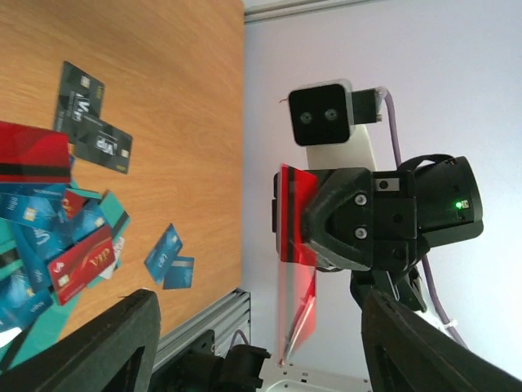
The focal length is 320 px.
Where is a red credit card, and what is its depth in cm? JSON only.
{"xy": [73, 269], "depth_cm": 33.8}
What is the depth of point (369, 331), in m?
0.091
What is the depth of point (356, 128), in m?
0.226
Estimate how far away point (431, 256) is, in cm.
67.9
